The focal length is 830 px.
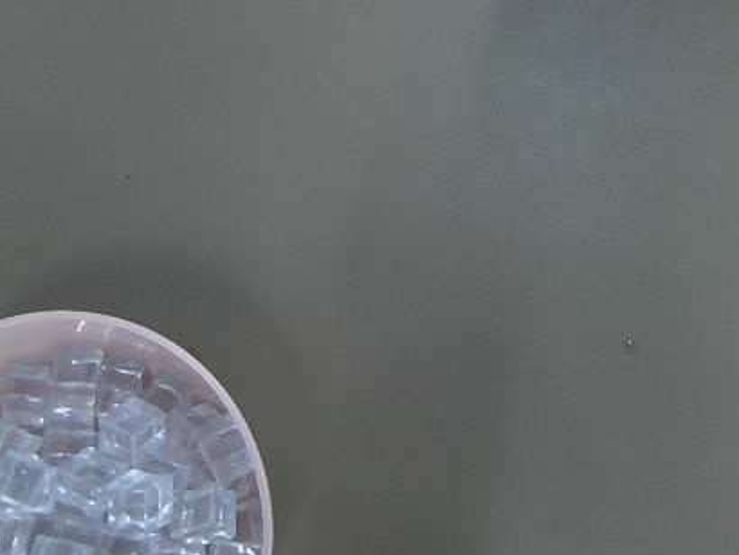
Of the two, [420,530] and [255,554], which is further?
[420,530]

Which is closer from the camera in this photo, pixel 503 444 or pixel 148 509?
pixel 148 509

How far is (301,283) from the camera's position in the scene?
0.47 m

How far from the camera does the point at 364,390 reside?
45.1cm

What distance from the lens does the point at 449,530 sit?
431mm

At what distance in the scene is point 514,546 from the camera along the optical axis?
0.42m

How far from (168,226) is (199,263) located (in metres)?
0.03

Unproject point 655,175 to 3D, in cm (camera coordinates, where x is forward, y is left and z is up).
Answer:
(45.8, -15.9, 5.7)

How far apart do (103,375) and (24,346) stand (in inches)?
1.52

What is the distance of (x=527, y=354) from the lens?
1.460ft

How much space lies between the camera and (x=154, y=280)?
47.9 cm

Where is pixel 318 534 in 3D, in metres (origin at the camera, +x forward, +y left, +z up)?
(0.439, 0.027, -0.134)

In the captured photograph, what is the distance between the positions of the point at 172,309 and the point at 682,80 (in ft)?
1.04

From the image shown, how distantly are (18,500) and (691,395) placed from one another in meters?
0.33

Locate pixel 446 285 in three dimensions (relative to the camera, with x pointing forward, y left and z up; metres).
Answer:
(0.458, -0.042, -0.004)

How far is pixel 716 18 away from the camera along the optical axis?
0.47m

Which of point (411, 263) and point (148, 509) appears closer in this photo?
point (148, 509)

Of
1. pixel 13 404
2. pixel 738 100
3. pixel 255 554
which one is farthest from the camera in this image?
pixel 738 100

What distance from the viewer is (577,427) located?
0.43 meters

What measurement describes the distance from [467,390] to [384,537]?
0.286ft

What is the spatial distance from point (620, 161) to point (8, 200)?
357mm

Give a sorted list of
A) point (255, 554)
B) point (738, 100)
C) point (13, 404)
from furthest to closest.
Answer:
point (738, 100) → point (13, 404) → point (255, 554)

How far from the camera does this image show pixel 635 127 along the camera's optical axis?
0.47 metres
